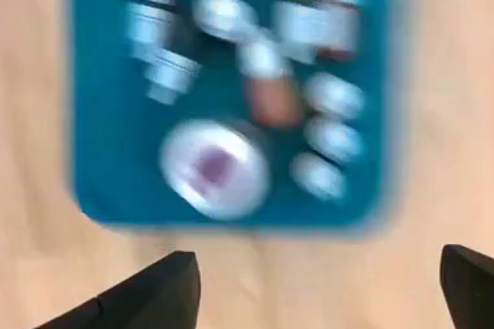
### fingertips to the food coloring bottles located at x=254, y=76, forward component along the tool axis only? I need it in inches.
5.2 inches

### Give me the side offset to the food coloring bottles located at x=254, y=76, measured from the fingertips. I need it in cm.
left 2.5 centimetres

